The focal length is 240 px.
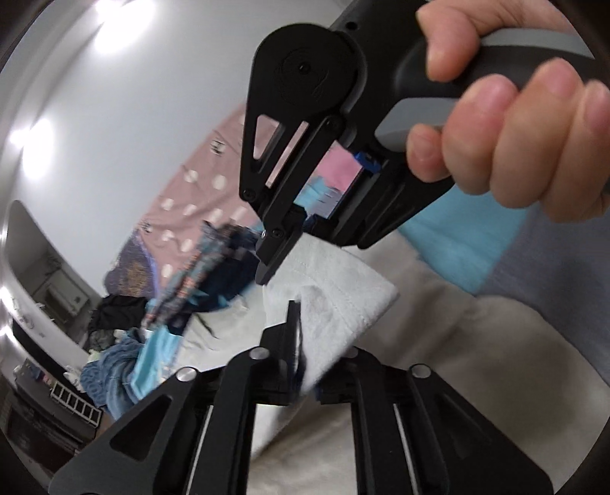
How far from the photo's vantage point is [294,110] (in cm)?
8.3

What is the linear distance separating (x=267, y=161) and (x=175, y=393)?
4.03 inches

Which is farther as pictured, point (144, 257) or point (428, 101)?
point (144, 257)

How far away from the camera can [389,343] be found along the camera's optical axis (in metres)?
0.143

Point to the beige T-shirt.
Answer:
(343, 289)

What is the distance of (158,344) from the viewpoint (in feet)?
2.247

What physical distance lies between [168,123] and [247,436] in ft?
4.740

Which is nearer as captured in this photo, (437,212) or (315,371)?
(315,371)

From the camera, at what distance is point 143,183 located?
44.18 inches

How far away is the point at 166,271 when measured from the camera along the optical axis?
103.3cm

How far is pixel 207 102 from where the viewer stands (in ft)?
3.416

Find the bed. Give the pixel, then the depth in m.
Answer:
[469,244], 0.154 m

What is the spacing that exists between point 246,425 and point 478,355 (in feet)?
0.422

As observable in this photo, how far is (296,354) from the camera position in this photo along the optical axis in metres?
0.092

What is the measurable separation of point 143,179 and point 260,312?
4.270 ft

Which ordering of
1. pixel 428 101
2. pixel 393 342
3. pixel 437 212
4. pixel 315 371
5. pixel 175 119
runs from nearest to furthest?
pixel 428 101 → pixel 315 371 → pixel 393 342 → pixel 437 212 → pixel 175 119

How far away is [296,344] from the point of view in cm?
9.6

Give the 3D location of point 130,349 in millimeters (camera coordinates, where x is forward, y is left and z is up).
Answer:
(681, 687, -413)

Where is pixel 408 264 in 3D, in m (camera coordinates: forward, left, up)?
(0.178, -0.087, -0.015)
